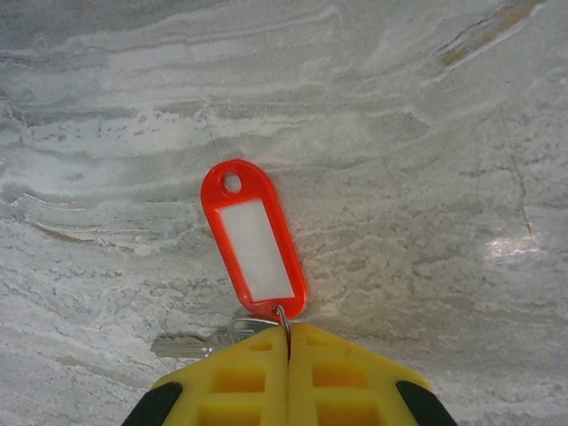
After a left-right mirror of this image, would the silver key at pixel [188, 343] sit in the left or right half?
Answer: right
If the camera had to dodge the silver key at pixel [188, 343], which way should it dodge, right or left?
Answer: right
